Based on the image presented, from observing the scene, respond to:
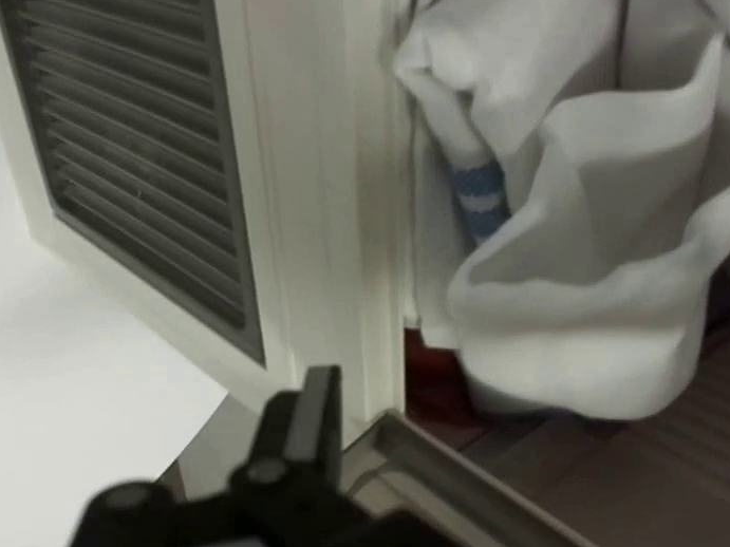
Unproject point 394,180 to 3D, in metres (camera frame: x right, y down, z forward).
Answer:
(0.009, -0.026, 0.220)

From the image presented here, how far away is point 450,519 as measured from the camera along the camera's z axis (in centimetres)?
23.7

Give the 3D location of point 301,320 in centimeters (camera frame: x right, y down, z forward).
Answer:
(-2.1, 1.6, 26.6)

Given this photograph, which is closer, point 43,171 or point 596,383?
point 596,383

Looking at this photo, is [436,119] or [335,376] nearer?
[335,376]

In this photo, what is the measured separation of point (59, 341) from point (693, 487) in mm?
418

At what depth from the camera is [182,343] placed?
360 mm

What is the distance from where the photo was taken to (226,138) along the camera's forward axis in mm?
263

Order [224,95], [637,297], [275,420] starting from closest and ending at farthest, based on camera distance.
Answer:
[275,420] → [637,297] → [224,95]

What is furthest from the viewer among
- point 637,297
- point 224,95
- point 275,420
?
point 224,95

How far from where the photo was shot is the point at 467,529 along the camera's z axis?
233 millimetres

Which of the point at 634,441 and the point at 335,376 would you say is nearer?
the point at 335,376

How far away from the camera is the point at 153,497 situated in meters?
0.105

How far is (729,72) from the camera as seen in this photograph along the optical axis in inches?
7.70

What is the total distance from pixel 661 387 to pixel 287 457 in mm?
136

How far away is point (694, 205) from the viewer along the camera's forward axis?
20.2 cm

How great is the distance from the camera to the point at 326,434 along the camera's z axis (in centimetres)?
12.8

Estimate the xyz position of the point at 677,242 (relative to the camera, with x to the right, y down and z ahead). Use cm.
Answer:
(8.1, -0.8, 19.8)

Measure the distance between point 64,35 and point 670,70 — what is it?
10.41 inches

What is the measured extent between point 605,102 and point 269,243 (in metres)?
0.120

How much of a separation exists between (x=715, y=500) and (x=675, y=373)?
0.097 metres

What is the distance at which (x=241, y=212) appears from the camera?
27.4 centimetres

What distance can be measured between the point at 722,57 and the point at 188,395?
1.703 feet
